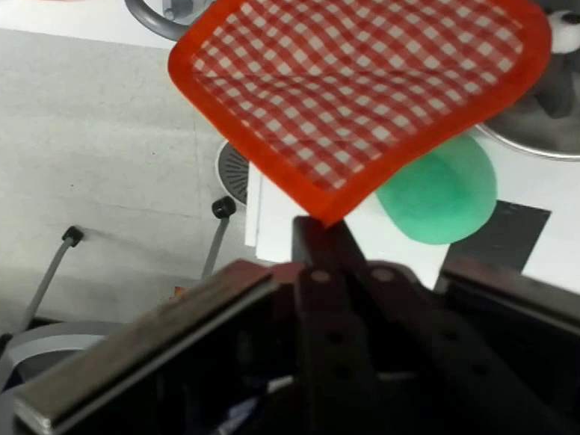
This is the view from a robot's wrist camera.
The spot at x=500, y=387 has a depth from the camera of 3.5in.
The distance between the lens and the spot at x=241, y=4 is 7.0in.
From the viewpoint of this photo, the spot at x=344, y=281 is 5.1in away.
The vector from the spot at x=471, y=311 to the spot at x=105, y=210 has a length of 60.5in.
